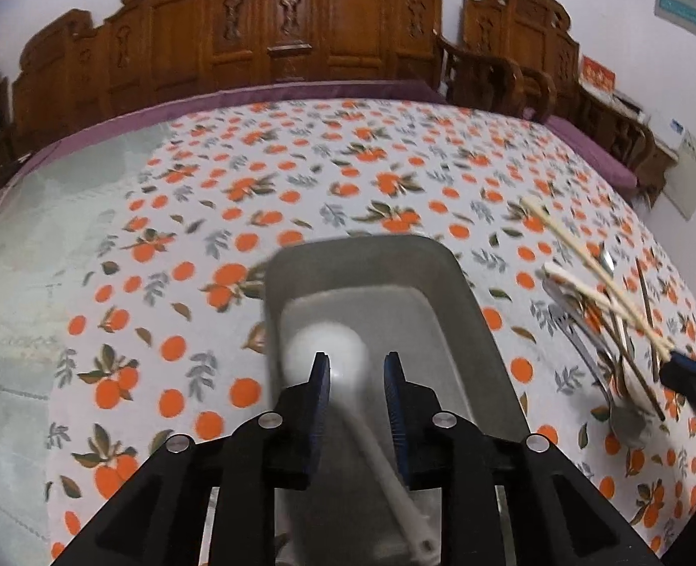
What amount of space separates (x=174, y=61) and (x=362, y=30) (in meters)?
0.73

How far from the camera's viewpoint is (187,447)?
63mm

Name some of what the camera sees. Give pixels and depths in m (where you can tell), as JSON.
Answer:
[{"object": "white plastic spoon", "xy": [333, 353]}, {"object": "grey metal tray", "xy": [464, 296], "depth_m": 0.181}]

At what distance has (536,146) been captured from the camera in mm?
487

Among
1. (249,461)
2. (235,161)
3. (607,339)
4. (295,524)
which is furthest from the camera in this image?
(235,161)

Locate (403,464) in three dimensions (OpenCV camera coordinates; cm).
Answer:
(1.4, 4.6, 6.8)

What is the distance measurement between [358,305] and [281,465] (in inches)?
6.51

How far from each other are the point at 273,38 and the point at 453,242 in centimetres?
111.0

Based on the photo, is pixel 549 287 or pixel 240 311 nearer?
pixel 240 311

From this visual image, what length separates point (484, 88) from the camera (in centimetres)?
71.3

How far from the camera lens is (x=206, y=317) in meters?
0.21

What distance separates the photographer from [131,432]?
152 mm

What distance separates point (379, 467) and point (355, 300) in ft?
0.39

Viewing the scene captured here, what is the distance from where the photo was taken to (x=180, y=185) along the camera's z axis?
324 mm

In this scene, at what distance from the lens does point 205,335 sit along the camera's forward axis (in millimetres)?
205

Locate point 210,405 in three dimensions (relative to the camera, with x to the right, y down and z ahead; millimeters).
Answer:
(-89, 79, 174)

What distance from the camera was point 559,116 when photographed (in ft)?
3.63
